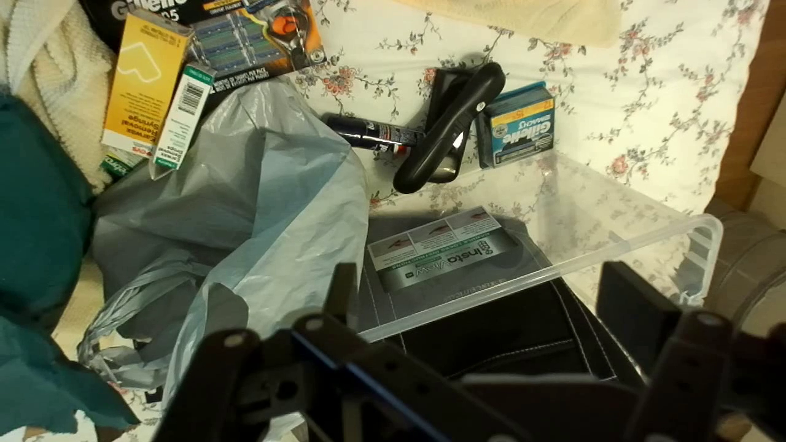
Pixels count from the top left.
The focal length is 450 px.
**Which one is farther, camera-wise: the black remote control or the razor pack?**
That would be the black remote control.

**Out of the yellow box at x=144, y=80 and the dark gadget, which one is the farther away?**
Farther: the dark gadget

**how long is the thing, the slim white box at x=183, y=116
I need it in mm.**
Around 124 millimeters long.

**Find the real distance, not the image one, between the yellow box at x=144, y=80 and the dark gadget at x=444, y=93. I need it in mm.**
Around 327 millimeters.

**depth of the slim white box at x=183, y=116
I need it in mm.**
441 millimeters or so.

